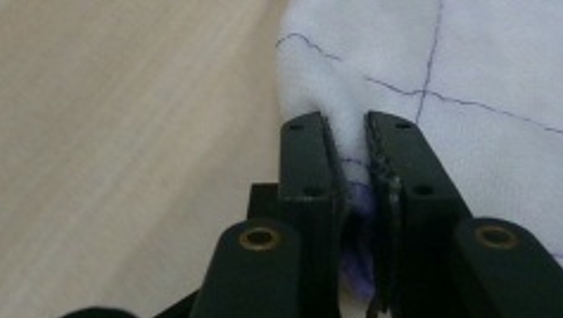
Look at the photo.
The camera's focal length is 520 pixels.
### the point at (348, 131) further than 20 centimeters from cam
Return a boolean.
False

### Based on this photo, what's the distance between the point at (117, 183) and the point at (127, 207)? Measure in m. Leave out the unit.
0.006

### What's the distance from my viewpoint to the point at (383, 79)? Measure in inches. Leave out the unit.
4.3

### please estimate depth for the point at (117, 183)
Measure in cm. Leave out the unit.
11.5

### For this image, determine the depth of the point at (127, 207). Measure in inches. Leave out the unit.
4.5

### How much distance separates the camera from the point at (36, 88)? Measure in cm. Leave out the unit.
12.2

